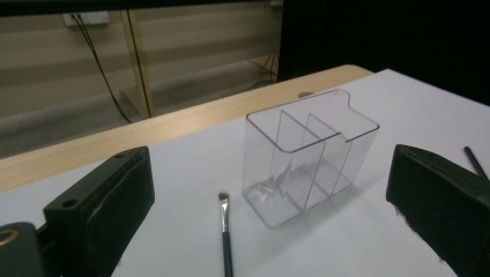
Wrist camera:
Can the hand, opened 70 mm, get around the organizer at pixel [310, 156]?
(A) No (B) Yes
(A)
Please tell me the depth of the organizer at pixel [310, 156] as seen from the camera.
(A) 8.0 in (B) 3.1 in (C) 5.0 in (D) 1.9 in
(A)
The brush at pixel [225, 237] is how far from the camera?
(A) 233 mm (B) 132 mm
(A)
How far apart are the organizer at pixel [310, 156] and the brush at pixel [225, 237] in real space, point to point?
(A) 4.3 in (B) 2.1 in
(A)
